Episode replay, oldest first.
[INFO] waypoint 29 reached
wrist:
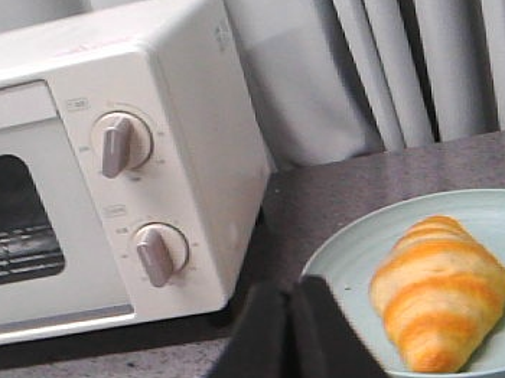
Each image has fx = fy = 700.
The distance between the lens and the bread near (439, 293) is 39 cm.
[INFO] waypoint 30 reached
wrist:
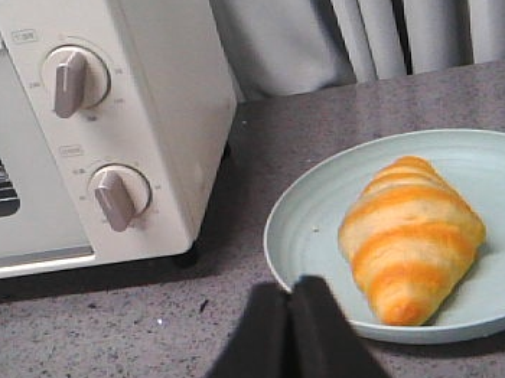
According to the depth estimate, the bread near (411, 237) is 38 cm from the camera.
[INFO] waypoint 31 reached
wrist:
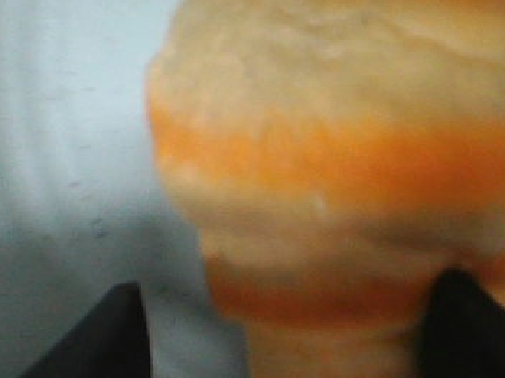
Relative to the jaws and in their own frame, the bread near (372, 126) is 1 cm to the right, 4 cm up and 0 cm back.
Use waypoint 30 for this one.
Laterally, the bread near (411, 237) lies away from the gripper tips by 7 cm to the right.
